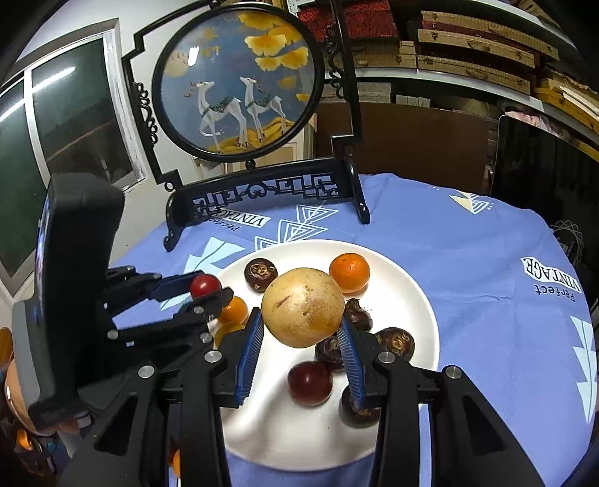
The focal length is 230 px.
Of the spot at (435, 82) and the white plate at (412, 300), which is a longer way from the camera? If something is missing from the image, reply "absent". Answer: spot at (435, 82)
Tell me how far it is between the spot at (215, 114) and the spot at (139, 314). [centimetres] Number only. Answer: 34.7
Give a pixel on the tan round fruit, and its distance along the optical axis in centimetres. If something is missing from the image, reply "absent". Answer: (302, 313), 9.7 cm
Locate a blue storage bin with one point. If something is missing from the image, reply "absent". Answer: absent
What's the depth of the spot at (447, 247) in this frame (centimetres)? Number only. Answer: 29.3
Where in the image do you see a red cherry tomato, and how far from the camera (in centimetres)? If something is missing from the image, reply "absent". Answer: (204, 285), 17.2 cm
